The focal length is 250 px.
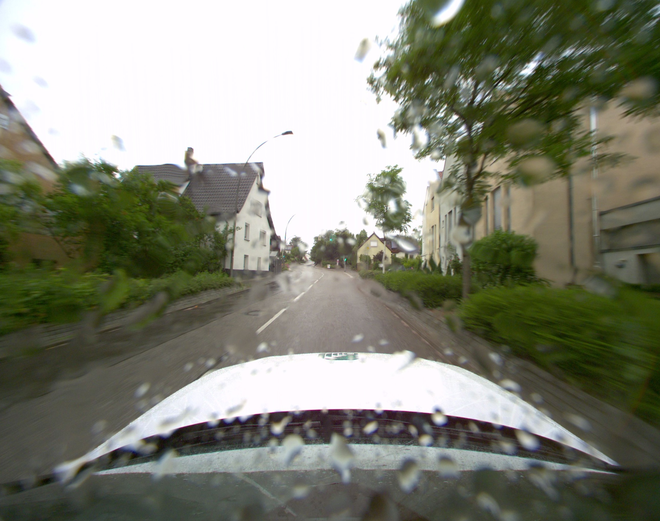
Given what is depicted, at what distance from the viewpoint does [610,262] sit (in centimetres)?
834

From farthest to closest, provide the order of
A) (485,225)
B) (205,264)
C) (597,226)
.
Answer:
1. (205,264)
2. (485,225)
3. (597,226)

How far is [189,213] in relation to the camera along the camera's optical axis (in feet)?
49.6

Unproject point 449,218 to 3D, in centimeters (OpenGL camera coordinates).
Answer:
(840, 291, -1800)

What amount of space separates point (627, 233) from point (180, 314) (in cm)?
1522

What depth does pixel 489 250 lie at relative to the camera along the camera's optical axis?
29.7 ft

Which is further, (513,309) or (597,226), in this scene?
(597,226)

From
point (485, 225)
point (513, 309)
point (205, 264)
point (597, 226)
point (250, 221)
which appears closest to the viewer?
point (513, 309)

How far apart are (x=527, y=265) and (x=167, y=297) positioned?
485 inches

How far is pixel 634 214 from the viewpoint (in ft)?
24.9

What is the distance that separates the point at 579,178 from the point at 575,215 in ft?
4.48

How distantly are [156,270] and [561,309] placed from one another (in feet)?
46.3

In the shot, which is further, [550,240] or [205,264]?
[205,264]

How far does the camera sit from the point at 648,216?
284 inches

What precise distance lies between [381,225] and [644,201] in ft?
35.5

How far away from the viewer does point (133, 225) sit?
9613mm

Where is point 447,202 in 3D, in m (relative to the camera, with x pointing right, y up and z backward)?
(8.38, 4.13, -18.38)

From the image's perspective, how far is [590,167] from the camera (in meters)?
4.89

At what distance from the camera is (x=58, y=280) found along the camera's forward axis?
506 cm

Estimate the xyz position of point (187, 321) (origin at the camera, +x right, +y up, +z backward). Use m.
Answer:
(-5.33, -2.24, -8.90)

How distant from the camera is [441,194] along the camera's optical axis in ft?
24.8

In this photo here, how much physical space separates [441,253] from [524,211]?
986 cm

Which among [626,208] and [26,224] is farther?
[26,224]
